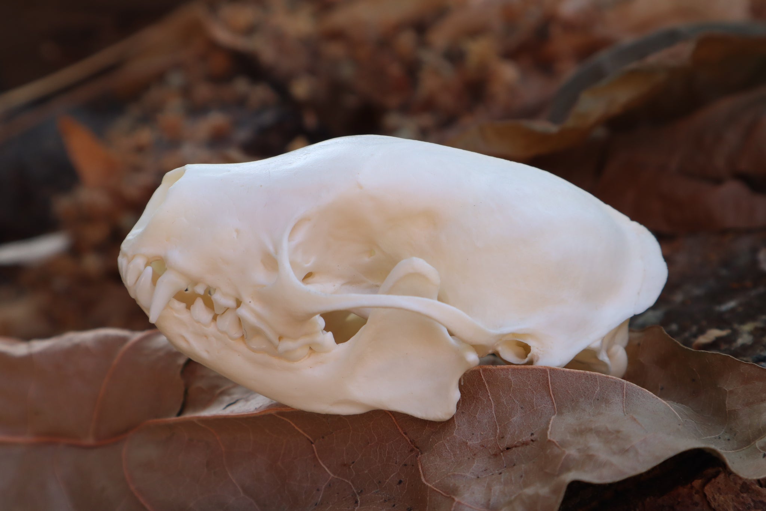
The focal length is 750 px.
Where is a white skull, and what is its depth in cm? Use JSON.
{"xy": [387, 270], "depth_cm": 10.5}
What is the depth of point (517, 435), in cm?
9.6
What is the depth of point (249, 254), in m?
0.099
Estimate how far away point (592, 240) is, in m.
0.101
